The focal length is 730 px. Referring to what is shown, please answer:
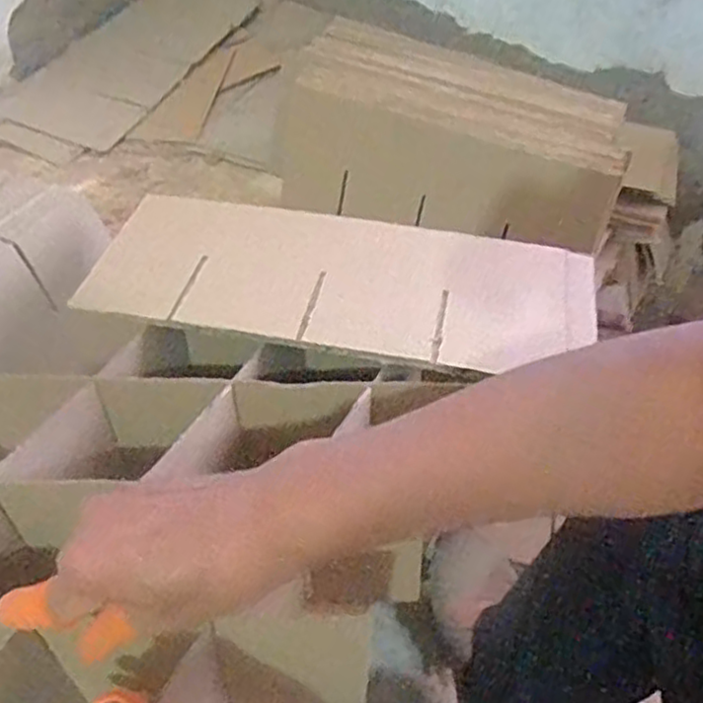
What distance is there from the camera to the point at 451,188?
26.80 inches

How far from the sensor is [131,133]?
855 millimetres

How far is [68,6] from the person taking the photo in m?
0.935

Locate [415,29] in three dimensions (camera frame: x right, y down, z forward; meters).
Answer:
(0.089, -0.448, 1.013)

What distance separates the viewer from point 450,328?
1.518 feet

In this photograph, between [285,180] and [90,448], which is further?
[285,180]

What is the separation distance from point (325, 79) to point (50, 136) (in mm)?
368

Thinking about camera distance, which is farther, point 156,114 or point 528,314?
point 156,114

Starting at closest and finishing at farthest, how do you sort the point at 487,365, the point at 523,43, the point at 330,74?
1. the point at 487,365
2. the point at 330,74
3. the point at 523,43

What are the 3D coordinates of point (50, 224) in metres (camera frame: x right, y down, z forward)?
(-0.235, -0.099, 0.569)

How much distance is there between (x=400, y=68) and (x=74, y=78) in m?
0.450

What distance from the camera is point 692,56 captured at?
84.0 centimetres

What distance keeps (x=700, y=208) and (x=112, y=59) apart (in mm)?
795

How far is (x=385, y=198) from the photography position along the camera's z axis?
71.5 centimetres

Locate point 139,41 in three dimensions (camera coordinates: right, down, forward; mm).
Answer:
(-278, -407, 958)

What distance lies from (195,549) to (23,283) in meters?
0.346

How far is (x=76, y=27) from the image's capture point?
0.948m

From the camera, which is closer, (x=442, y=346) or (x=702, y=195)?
(x=442, y=346)

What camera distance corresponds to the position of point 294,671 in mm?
766

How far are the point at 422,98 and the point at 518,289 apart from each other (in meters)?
0.270

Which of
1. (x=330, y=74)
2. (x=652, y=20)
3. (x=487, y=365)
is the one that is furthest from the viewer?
(x=652, y=20)

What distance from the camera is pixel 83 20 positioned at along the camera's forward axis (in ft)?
3.136

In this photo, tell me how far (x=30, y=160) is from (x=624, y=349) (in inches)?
29.07
